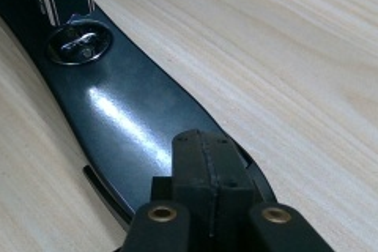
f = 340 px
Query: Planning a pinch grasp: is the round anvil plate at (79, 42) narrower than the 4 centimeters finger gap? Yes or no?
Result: yes
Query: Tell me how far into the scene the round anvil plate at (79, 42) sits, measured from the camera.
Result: 14.1 centimeters
